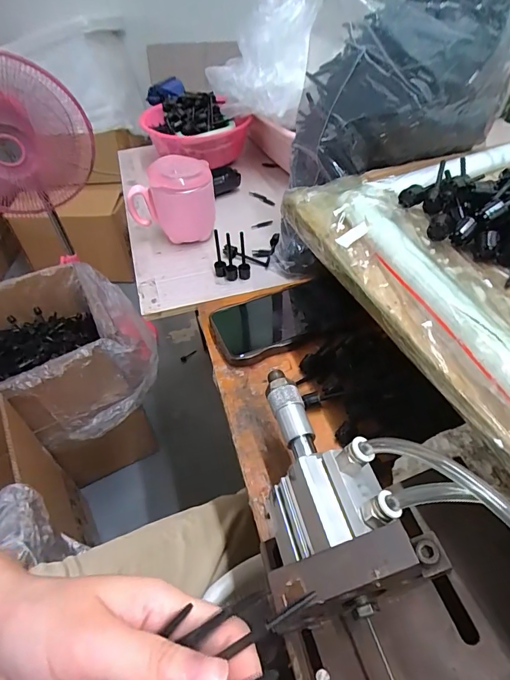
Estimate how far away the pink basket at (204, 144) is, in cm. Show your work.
Edge pixels: (138, 123), (247, 137)
Actual size ≈ 18.6 cm
Size in the image = sqrt((247 - 138)^2 + (137 - 123)^2) = 110 px
Focal length ≈ 400 px
Depth = focal length * actual size / size in the image = 400 * 18.6 / 110 = 67.6 cm
